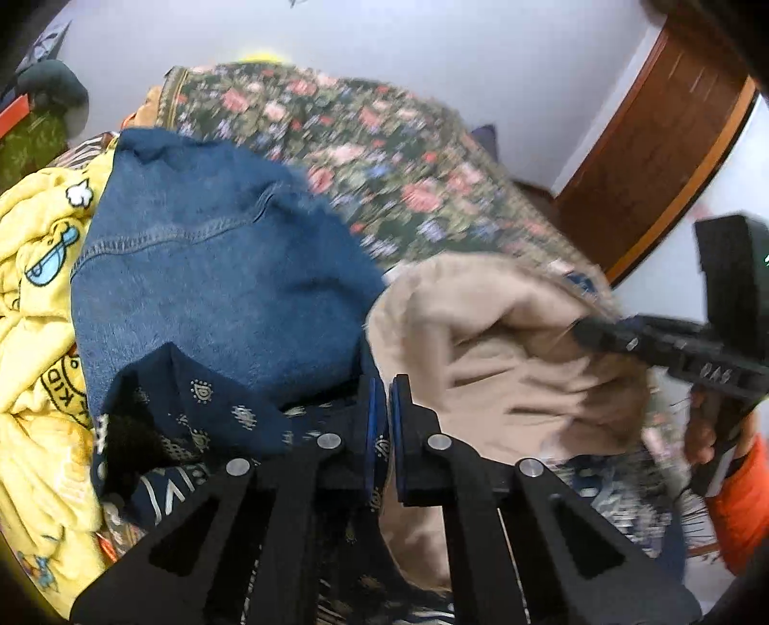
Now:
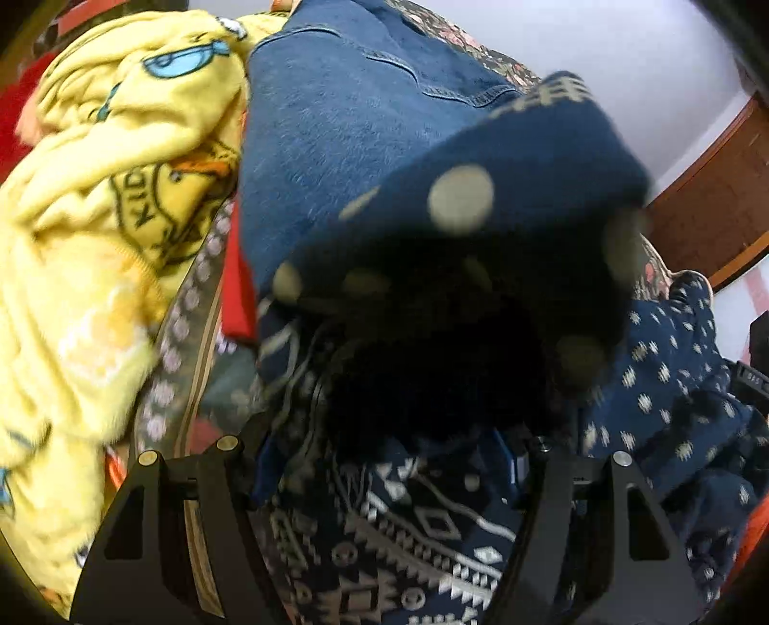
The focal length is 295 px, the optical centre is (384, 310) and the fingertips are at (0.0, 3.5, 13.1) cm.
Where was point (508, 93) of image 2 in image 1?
[272, 199]
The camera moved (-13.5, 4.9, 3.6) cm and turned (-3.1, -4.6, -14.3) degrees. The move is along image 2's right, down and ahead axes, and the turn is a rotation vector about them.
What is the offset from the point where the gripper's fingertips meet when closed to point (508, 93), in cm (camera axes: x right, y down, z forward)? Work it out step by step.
In image 1: (272, 199)
Lens distortion: too large to triangulate
Estimated depth ≈ 16.3 cm
Right of the camera ≈ 9.3 cm
Down from the camera ≈ -16.3 cm
From the fingertips = (right, down, depth) - fingertips = (9.3, -16.3, 16.3) - (0.0, 3.5, 13.1) = (9.3, -19.8, 3.2) cm
Between the fingers? no
